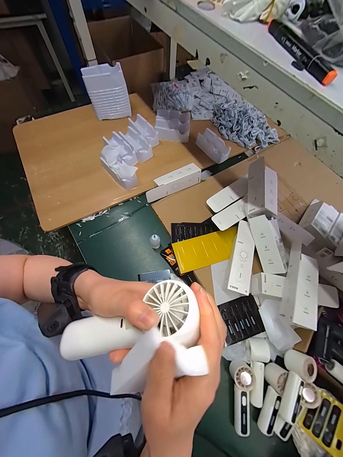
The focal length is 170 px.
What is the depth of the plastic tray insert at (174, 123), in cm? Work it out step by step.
Edge pixels: (154, 126), (190, 126)
Actual span ≈ 17.1 cm
Apparent span = 190 − 154 = 36 px
Depth = focal length × actual span ÷ apparent span = 170 × 17.1 ÷ 36 = 80.8 cm
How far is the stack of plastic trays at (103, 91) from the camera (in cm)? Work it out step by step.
Edge pixels: (101, 64), (113, 119)
Actual span ≈ 25.2 cm
Apparent span = √((113 − 101)² + (119 − 64)²) = 56 px
Depth = focal length × actual span ÷ apparent span = 170 × 25.2 ÷ 56 = 76.5 cm
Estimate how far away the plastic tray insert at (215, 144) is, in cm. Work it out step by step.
Edge pixels: (198, 133), (226, 160)
Actual span ≈ 17.7 cm
Apparent span = √((226 − 198)² + (160 − 133)²) = 39 px
Depth = focal length × actual span ÷ apparent span = 170 × 17.7 ÷ 39 = 77.2 cm
